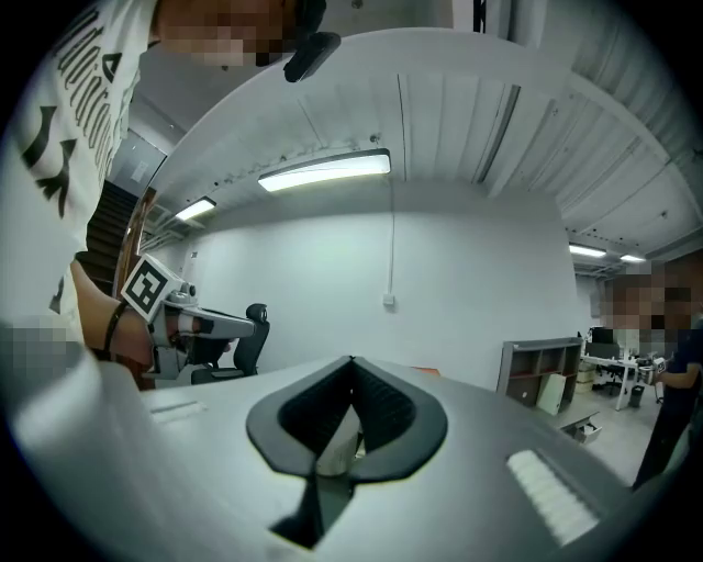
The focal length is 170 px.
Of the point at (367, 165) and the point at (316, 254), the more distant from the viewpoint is the point at (316, 254).
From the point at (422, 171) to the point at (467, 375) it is 1.89 m.
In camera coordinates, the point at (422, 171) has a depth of 1.42 m.
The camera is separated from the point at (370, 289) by 1.43 m.
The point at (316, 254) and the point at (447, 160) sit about 1.55 m from each other.
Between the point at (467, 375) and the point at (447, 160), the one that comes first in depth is the point at (467, 375).
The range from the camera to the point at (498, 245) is 1.19 m.
